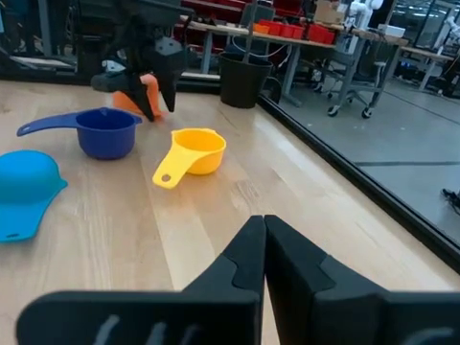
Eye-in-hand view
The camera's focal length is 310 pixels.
Tell me the along-axis distance from the gripper's tips to the dark blue cup. Answer: 31.0 cm
lateral delta fingertips to the dark blue cup Answer: 19.2 cm left
